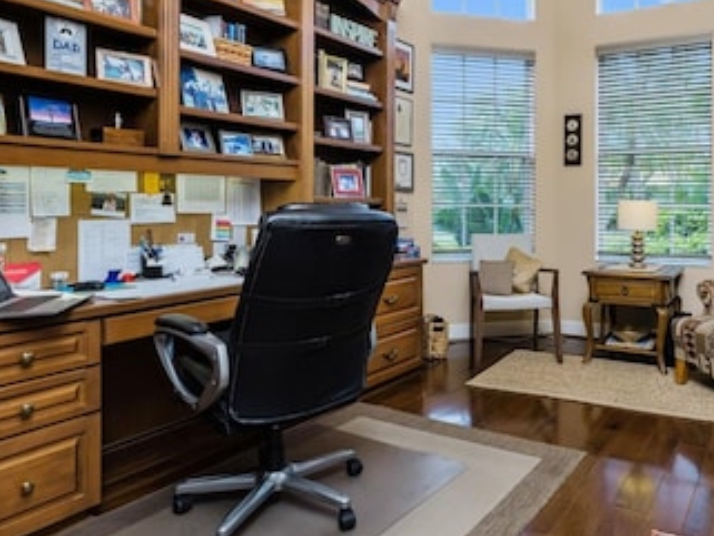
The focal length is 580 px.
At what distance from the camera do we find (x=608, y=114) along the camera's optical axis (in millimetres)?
4299

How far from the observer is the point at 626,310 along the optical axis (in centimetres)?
428

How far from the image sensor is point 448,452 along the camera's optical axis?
8.71ft

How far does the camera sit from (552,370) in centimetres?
376

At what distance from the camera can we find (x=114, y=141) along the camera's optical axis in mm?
2632

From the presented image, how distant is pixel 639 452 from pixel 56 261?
2.60 meters

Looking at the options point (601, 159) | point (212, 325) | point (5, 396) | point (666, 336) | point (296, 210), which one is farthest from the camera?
point (601, 159)

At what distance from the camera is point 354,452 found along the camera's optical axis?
252 cm

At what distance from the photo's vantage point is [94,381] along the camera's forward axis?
230 centimetres

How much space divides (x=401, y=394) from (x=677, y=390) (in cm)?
163

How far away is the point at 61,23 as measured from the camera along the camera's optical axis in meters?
2.45

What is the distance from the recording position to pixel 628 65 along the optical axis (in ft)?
13.6

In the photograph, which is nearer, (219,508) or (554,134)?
(219,508)

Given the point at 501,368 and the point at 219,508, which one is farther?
the point at 501,368

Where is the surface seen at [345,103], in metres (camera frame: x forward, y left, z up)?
(3.73, 0.04, 1.07)

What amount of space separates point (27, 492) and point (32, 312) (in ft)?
1.87

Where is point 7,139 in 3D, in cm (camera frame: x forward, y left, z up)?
(230, 118, 47)

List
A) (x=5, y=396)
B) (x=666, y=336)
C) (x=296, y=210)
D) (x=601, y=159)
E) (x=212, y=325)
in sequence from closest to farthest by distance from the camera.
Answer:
(x=296, y=210), (x=5, y=396), (x=212, y=325), (x=666, y=336), (x=601, y=159)

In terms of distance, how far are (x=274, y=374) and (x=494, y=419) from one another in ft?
4.95

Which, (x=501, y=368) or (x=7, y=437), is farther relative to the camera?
(x=501, y=368)

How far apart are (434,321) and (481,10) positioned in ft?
8.32

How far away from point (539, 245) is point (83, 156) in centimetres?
335

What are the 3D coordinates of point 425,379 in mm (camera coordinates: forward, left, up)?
(3760, -475, -686)
